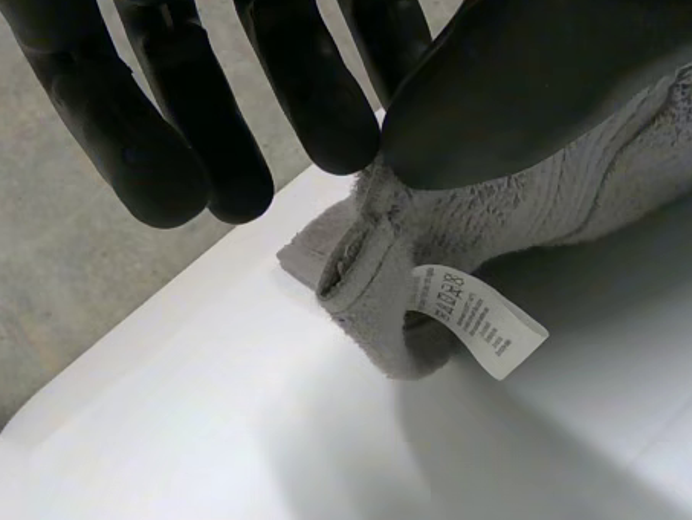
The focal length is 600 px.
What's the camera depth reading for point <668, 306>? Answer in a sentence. Its depth is about 8.2 inches.
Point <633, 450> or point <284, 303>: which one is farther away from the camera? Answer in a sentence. That's point <284, 303>.
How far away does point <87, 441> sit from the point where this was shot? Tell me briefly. Looks like 17.2 inches.
